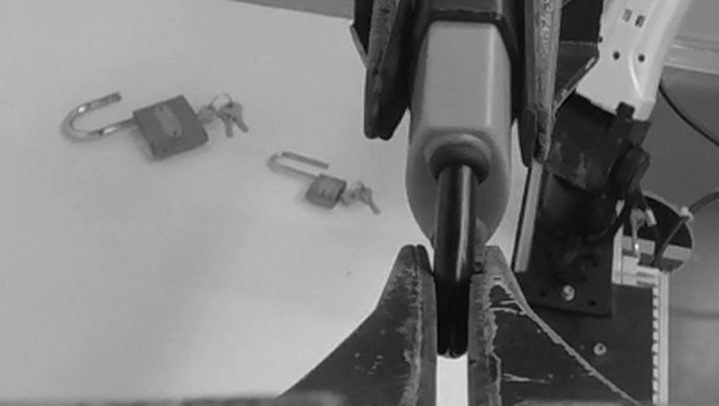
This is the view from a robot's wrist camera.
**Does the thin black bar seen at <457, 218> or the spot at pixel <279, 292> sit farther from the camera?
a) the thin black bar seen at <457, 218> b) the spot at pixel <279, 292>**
b

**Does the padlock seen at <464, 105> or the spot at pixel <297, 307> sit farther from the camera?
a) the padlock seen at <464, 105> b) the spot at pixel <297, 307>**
b

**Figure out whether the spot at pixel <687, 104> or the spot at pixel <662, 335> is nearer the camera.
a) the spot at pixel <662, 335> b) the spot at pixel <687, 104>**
a

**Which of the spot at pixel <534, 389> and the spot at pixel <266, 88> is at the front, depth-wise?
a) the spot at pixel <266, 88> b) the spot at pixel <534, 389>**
b

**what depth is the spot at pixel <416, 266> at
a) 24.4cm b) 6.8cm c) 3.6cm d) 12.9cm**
d

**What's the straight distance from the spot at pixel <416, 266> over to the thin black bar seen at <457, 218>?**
1.1cm

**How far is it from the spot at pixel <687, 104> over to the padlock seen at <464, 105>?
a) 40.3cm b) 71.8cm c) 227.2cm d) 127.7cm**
b

